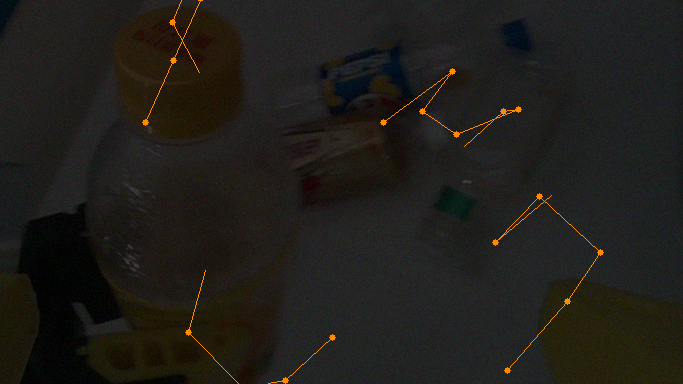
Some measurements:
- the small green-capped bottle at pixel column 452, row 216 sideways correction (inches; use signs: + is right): +5
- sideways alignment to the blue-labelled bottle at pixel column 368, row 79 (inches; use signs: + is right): +3
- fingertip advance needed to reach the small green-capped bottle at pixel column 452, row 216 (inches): 9
